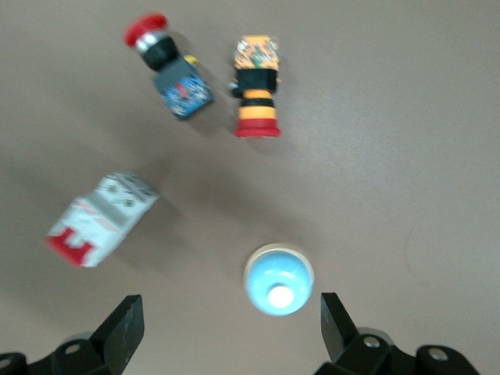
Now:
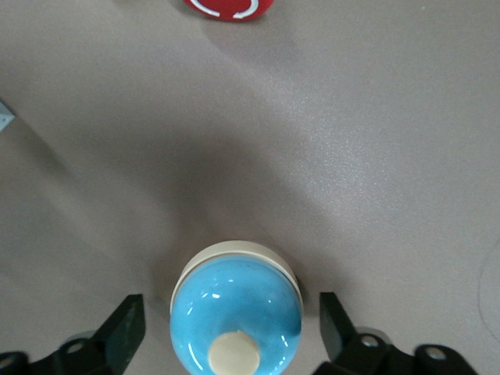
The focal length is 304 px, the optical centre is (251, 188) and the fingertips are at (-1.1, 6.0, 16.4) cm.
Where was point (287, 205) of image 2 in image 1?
[299, 223]
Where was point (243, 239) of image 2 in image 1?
[279, 242]
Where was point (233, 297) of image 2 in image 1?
[278, 270]
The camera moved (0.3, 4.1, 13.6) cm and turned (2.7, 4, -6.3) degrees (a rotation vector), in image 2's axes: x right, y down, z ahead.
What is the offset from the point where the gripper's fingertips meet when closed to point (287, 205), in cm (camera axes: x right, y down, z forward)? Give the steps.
In image 1: (299, 223)
Lens distortion: small
With the camera's turn undone = (299, 223) rotated by (-2.7, -4, 6.3) degrees = (273, 241)
Shift in y = 241 - 205 = 36 px
Pixels from centre = 241 - 188 = 53 px
Depth = (focal length * move down - pixels from centre * move ahead) / shift = (304 * 4.1 - 53 * 13.6) / 36 = (1246.4 - 720.8) / 36 = 525.6 / 36 = 14.6 cm
Right of the camera = (x - centre x) * depth / focal length = (287 - 251) * 14.6 / 304 = 1.7 cm
Down from the camera = (y - centre y) * depth / focal length = (205 - 188) * 14.6 / 304 = 0.8 cm
Offset = (right, down, depth) - fingertips = (1.7, 0.8, 14.6) - (-1.1, 6.0, 16.4) = (2.8, -5.2, -1.8) cm
If I closed now, would that point be between the fingertips? no
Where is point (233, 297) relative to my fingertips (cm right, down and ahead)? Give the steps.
In image 1: (278, 270)
Lens distortion: small, but there's too little parallax to triangulate reliably
Depth by eye ≈ 11.6 cm
Right of the camera = (x - centre x) * depth / focal length = (233 - 251) * 11.6 / 304 = -0.7 cm
Down from the camera = (y - centre y) * depth / focal length = (297 - 188) * 11.6 / 304 = 4.2 cm
Offset = (right, down, depth) - fingertips = (-0.7, 4.2, 11.6) - (-1.1, 6.0, 16.4) = (0.4, -1.8, -4.8) cm
If I closed now, would that point be between the fingertips? no
